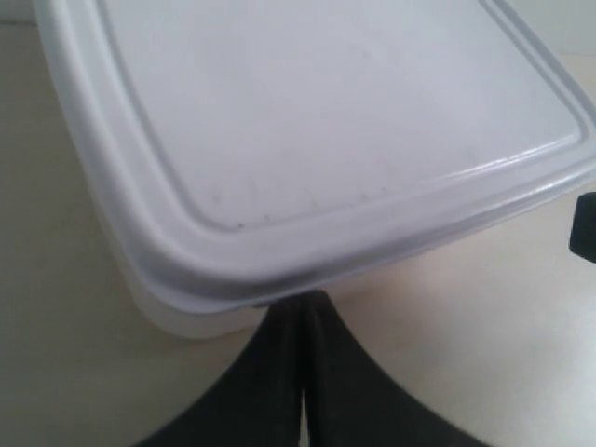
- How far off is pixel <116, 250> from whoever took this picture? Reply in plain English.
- It's about 16.2 cm away.
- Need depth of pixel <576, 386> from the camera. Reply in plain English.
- 19.7 cm or so.
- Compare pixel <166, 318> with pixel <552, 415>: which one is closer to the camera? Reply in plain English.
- Pixel <166, 318> is nearer.
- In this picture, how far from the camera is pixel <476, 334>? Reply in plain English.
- 19.4 cm or so.
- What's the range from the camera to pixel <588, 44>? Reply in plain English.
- The depth is 32.0 cm.
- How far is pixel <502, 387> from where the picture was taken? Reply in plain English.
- It's about 18.4 cm away.
